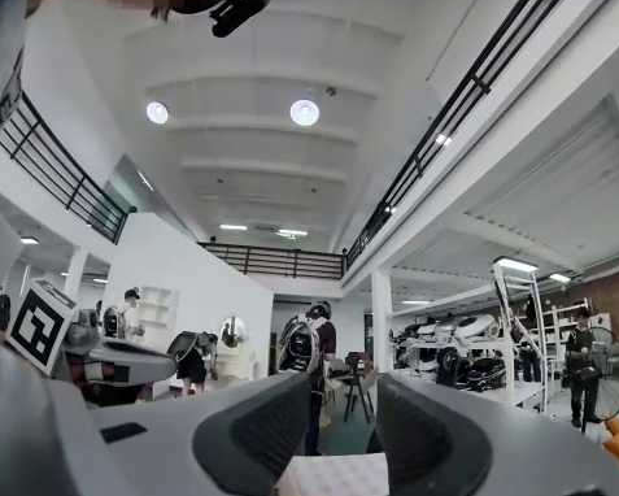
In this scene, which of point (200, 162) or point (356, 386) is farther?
point (200, 162)

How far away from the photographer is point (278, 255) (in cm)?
561.9

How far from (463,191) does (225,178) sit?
6.895 metres

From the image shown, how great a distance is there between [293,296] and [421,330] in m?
3.701

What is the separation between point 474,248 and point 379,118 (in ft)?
11.612

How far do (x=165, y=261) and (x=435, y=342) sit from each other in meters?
4.740

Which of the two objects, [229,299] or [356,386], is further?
[229,299]

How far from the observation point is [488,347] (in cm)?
91.4

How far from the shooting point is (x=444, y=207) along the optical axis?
5.065ft

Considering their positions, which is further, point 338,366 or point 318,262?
point 318,262

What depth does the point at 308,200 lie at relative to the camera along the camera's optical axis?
719.5cm

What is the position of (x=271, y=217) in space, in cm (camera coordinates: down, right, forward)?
(-125.7, -154.8, 820.8)

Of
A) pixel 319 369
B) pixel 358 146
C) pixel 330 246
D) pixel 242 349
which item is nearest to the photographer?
pixel 319 369

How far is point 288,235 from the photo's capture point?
28.430ft

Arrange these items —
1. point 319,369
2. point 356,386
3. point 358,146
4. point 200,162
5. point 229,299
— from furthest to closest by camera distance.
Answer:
point 200,162 > point 358,146 > point 229,299 > point 356,386 > point 319,369

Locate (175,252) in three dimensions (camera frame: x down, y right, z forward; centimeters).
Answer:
(2.2, -276.7, 381.4)

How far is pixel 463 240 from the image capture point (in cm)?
239.0

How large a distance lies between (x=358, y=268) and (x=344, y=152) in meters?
3.482

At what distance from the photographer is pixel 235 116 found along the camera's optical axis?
466.2 cm

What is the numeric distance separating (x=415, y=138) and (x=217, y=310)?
245.09 inches

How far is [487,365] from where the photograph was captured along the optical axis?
1041 millimetres

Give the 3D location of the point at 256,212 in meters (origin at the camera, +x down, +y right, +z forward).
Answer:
(-1.437, -2.129, 7.960)

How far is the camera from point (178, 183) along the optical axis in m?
6.358
